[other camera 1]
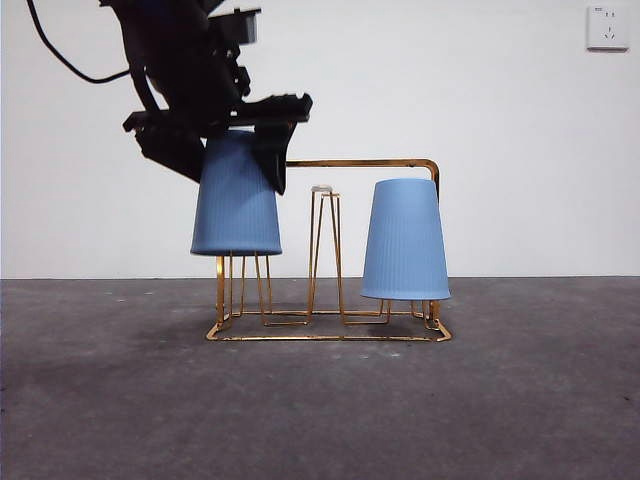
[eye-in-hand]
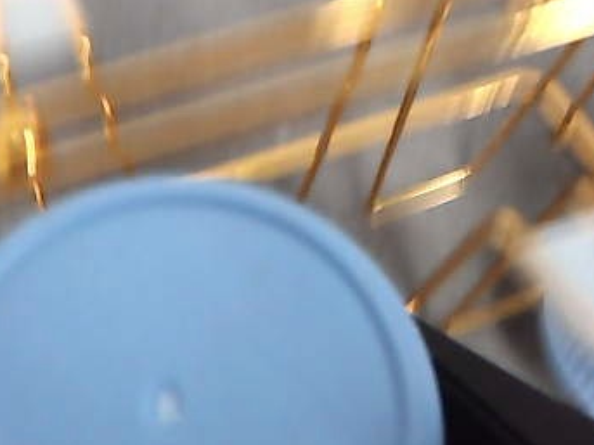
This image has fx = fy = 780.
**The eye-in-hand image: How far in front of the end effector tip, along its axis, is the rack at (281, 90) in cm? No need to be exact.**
22 cm

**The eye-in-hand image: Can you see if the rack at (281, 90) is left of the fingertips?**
no

